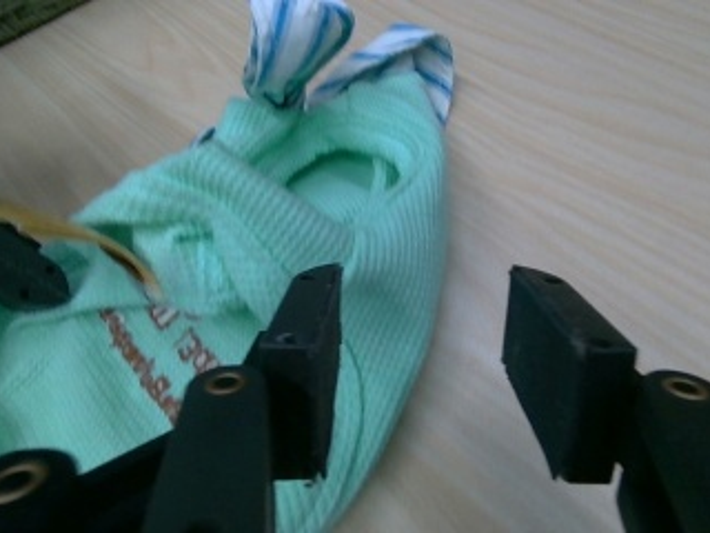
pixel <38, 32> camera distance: 30 cm
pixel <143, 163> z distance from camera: 23 cm
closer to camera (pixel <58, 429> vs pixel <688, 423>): pixel <688, 423>
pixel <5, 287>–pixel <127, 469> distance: 14 cm
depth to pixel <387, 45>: 21 cm
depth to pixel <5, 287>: 17 cm
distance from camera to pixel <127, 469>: 6 cm
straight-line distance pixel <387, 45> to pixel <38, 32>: 23 cm
